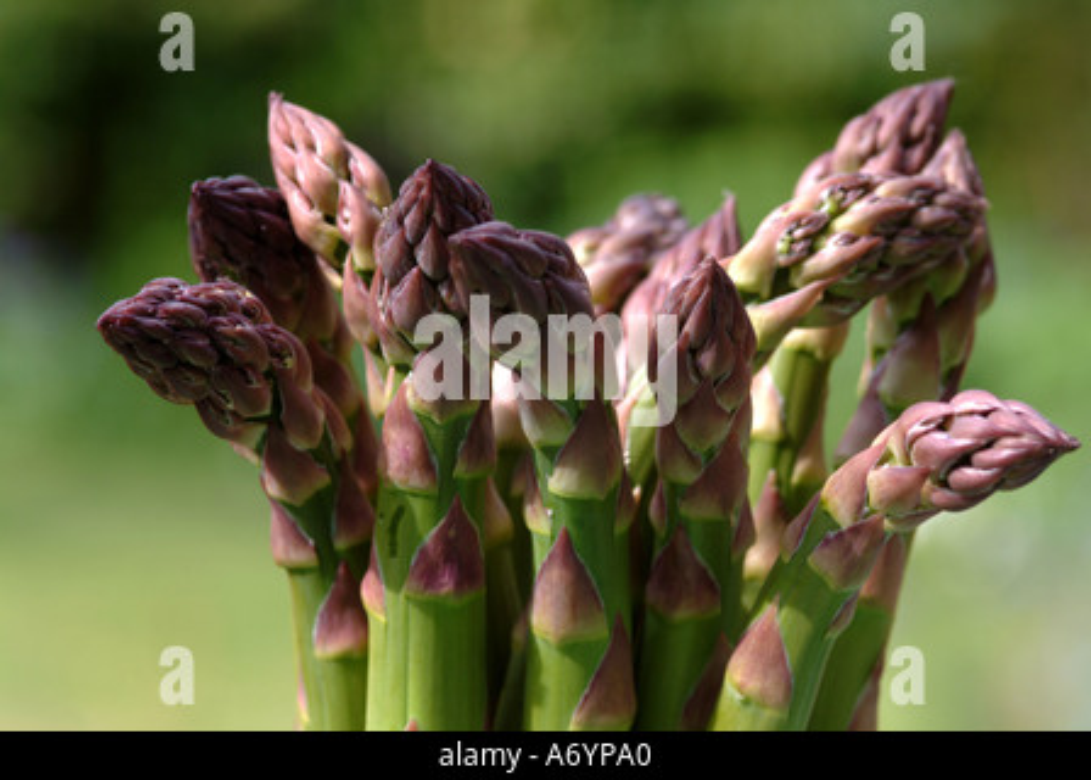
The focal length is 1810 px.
estimated depth of the slender asparagus spear at (890, 388): 27.9 cm
camera range to the asparagus stem at (860, 532): 24.5 cm
viewer distance to the tallest asparagus spear at (429, 474): 25.1 cm
camera range to the bunch of asparagus: 24.4 cm
measured depth of point (437, 184): 23.9 cm
camera range to point (325, 622): 26.7 cm
